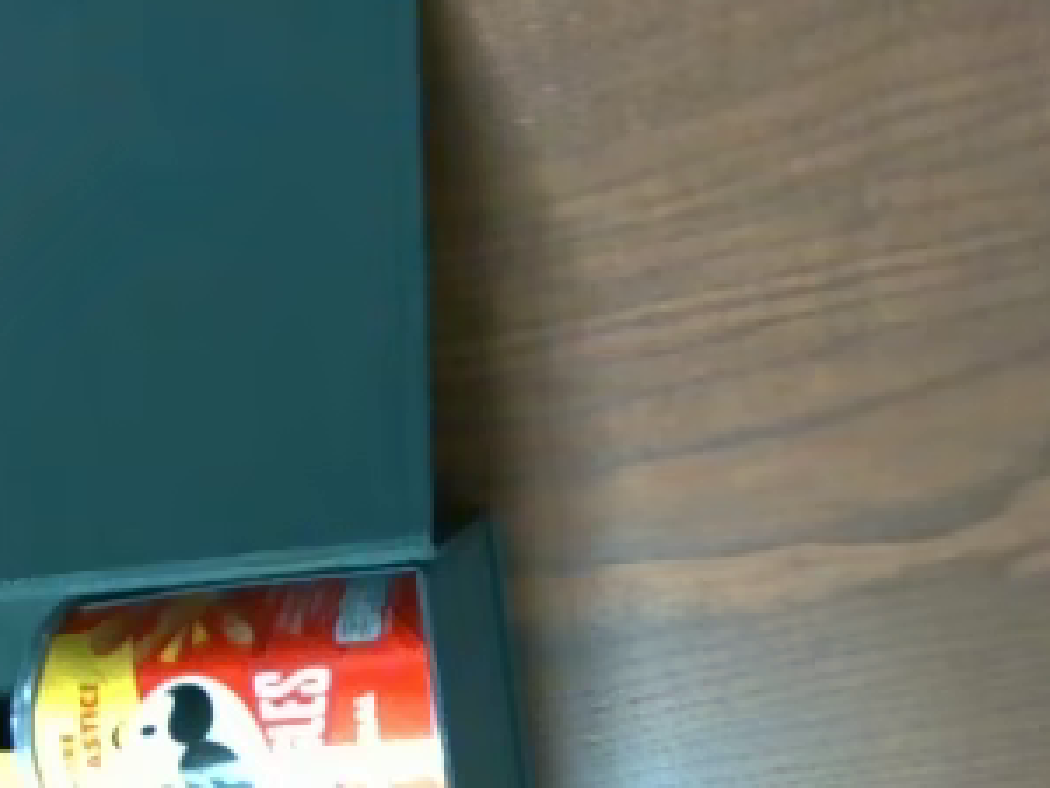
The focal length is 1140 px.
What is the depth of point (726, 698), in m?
0.318
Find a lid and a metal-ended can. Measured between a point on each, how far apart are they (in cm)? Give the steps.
Lid: at (26, 358), depth ≈ 26.1 cm
Metal-ended can: at (222, 709), depth ≈ 25.7 cm
Offset in the image plane ≈ 9.3 cm
Depth offset = 26.1 - 25.7 = 0.4 cm
Distance = √(offset in the image plane² + depth offset²) = √(9.3² + 0.4²) = 9.3 cm
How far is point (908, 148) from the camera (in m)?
0.293
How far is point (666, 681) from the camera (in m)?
0.319
